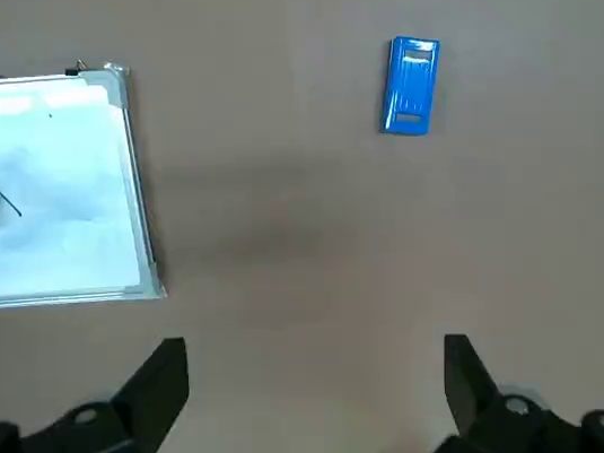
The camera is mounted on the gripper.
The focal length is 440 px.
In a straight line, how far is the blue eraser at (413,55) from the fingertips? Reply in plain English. Measured from the fingertips, the blue eraser at (413,55) is 40.5 cm away.
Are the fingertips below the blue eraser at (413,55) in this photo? Yes.
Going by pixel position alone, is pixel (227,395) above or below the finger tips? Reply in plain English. Pixel (227,395) appears below the finger tips in the image.
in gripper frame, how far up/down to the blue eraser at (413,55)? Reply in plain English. For the arm to point straight at the blue eraser at (413,55), its up/down shift in the tool frame is 16.0 cm up.
